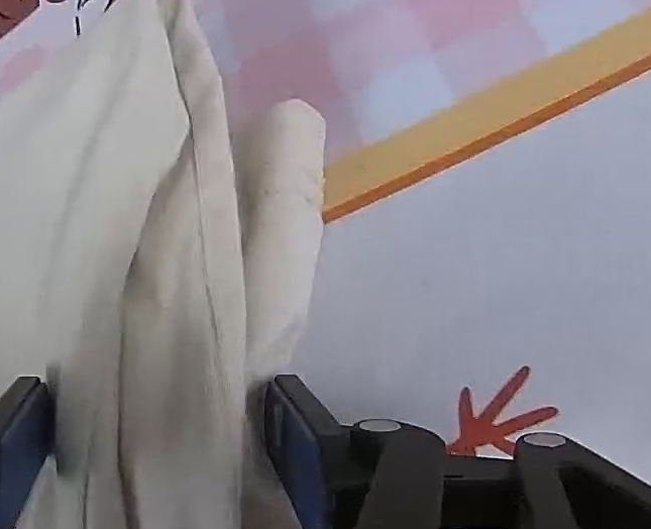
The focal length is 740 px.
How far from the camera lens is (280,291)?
0.143 meters

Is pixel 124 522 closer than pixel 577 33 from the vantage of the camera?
Yes

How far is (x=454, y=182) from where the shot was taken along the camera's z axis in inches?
6.79

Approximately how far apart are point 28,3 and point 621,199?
23.0cm

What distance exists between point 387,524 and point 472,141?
115mm

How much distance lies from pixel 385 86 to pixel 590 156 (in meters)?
0.057

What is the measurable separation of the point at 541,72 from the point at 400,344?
0.072m

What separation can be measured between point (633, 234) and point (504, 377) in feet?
0.132

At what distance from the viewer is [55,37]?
252 mm

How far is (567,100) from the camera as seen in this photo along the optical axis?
0.546 ft

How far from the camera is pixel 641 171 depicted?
154 millimetres

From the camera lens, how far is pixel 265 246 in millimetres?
145

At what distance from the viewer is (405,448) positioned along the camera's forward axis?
0.095 metres

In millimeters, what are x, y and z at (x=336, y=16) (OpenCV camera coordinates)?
(5, -68, 201)

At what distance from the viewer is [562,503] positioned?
0.260 feet

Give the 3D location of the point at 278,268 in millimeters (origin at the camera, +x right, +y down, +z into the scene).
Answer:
(-9, 1, 144)

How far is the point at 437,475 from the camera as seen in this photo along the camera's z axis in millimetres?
88

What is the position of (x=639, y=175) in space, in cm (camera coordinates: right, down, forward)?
(7.0, -1.8, 15.4)

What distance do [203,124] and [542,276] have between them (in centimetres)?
7.8
